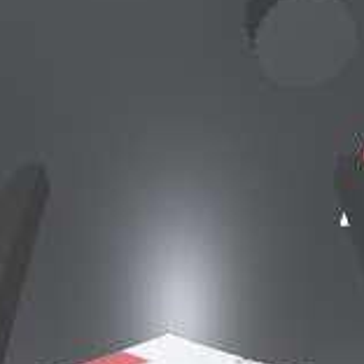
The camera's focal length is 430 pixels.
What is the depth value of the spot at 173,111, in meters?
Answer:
Depth: 0.138 m.
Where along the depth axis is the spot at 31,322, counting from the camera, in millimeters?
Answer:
It's roughly 259 mm from the lens.
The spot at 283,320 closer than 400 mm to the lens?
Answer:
yes
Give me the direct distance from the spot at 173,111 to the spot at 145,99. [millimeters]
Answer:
That's roughly 10 mm.
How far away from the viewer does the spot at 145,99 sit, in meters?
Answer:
Depth: 0.134 m.
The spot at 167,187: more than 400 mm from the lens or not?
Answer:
no
